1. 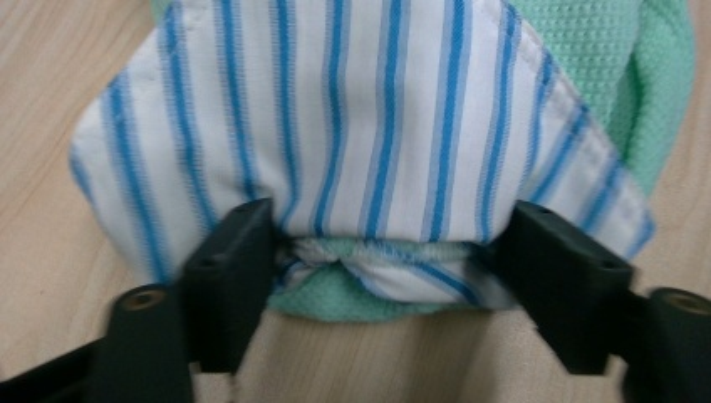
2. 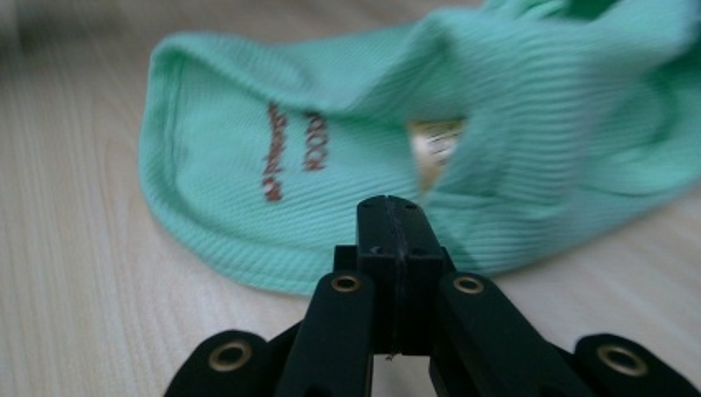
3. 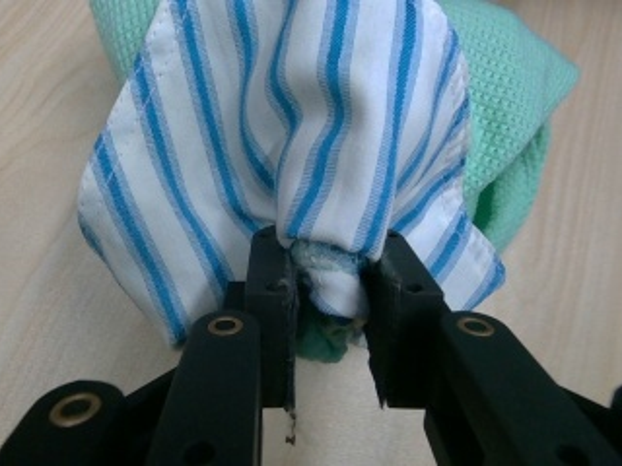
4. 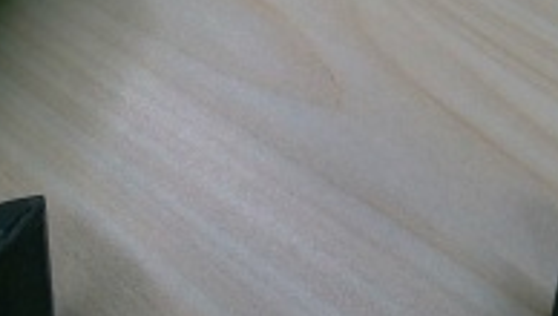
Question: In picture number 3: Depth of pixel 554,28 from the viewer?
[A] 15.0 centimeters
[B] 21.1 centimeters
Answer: [B]

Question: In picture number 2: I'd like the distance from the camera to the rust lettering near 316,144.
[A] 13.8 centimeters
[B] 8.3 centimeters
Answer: [A]

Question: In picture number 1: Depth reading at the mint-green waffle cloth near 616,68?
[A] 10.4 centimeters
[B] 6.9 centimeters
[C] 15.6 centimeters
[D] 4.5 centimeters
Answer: [A]

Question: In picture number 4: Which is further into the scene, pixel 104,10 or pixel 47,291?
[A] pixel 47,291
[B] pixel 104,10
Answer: [B]

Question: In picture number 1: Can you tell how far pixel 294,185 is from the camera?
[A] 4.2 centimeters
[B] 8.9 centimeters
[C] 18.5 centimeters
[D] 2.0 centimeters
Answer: [B]

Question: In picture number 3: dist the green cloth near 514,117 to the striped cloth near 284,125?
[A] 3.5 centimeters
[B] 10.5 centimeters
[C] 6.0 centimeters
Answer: [C]

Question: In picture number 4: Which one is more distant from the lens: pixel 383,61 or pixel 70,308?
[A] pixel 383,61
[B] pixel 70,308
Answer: [A]

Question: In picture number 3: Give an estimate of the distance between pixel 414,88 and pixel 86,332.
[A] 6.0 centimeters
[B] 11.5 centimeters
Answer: [B]

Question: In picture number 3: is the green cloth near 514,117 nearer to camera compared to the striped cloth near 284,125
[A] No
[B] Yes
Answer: [A]

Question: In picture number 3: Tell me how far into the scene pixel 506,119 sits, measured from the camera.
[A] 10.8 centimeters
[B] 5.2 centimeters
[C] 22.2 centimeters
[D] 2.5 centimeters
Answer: [A]

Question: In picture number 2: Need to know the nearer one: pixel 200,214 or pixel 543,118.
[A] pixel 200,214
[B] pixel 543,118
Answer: [B]

